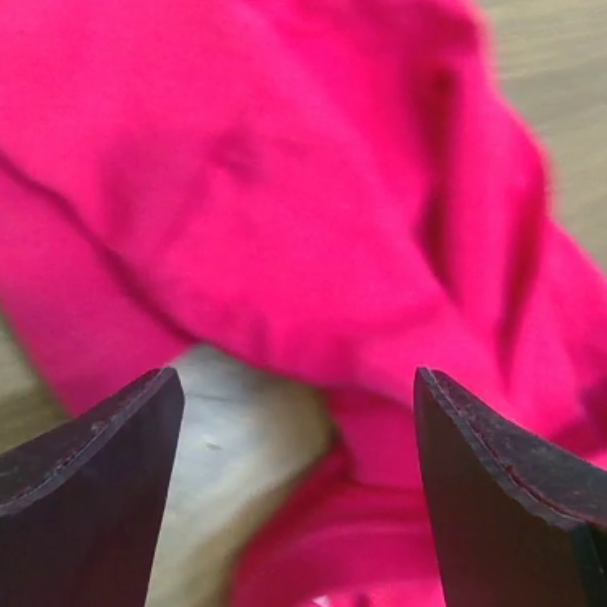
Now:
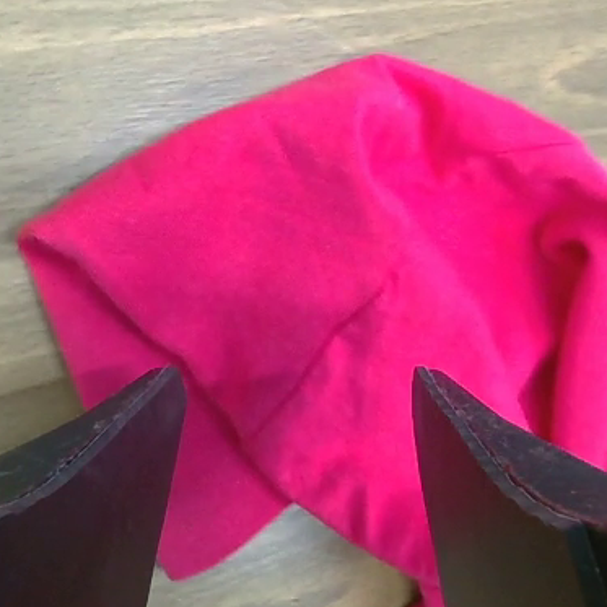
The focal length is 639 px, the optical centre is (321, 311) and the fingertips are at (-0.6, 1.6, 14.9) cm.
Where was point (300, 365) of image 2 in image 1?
[184, 198]
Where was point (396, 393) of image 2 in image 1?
[284, 221]
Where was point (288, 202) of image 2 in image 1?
[151, 24]
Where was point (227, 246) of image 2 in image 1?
[93, 75]
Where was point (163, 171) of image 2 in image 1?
out of view
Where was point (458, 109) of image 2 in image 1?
out of view
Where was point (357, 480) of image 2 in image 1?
[258, 312]
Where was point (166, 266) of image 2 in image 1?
[31, 95]
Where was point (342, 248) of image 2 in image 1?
[213, 75]
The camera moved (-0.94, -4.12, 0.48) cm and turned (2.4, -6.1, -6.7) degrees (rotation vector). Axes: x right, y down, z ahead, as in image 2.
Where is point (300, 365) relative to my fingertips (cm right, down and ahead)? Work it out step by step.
Same point in image 1: (184, 198)
Lens distortion: small
With the camera's turn undone = (184, 198) rotated by (-2.4, 6.1, 6.7) degrees = (267, 216)
Disparity in y = 216 - 365 = -149 px
Pixels from centre = 216 - 311 = -95 px
Depth = (focal length * move down - pixels from centre * move ahead) / disparity = (639 * (-4.12) - (-95) * 0.48) / (-149) = (-2632.68 - (-45.6)) / (-149) = -2587.08 / (-149) = 17.4 cm
Right of the camera = (x - centre x) * depth / focal length = (300 - 321) * 17.4 / 639 = -0.6 cm
Down from the camera = (y - centre y) * depth / focal length = (365 - 311) * 17.4 / 639 = 1.5 cm
From the fingertips = (right, down, depth) - fingertips = (-0.6, 1.5, 17.4) - (-0.6, 1.6, 14.9) = (0.0, -0.1, 2.5) cm
Would the fingertips close on that exact spot? no
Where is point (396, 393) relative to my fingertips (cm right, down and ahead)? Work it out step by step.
Same point in image 1: (284, 221)
Lens distortion: small
With the camera's turn undone = (284, 221) rotated by (-2.4, 6.1, 6.7) degrees = (361, 248)
Disparity in y = 248 - 393 = -145 px
Pixels from centre = 248 - 311 = -63 px
Depth = (focal length * move down - pixels from centre * move ahead) / disparity = (639 * (-4.12) - (-63) * 0.48) / (-145) = (-2632.68 - (-30.24)) / (-145) = -2602.44 / (-145) = 17.9 cm
Right of the camera = (x - centre x) * depth / focal length = (396 - 321) * 17.9 / 639 = 2.1 cm
Down from the camera = (y - centre y) * depth / focal length = (393 - 311) * 17.9 / 639 = 2.3 cm
From the fingertips = (right, down, depth) - fingertips = (2.1, 2.3, 17.9) - (-0.6, 1.6, 14.9) = (2.7, 0.7, 3.0) cm
Would the fingertips close on that exact spot? no
